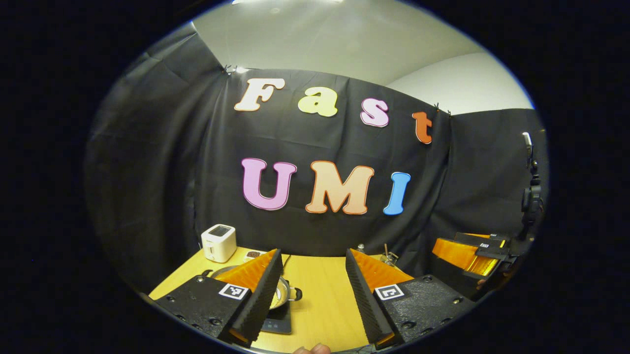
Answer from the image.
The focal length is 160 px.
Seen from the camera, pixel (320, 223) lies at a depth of 81 centimeters.
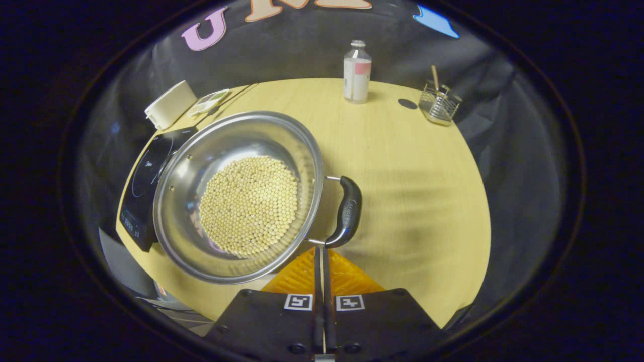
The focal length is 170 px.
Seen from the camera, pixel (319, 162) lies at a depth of 17 centimeters.
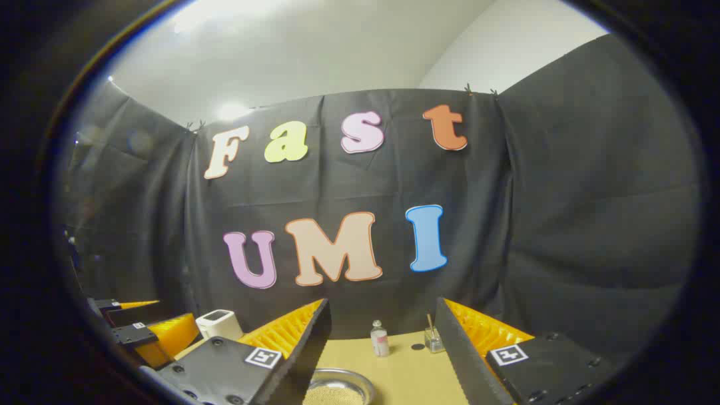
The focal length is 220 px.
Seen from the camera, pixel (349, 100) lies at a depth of 106 centimeters.
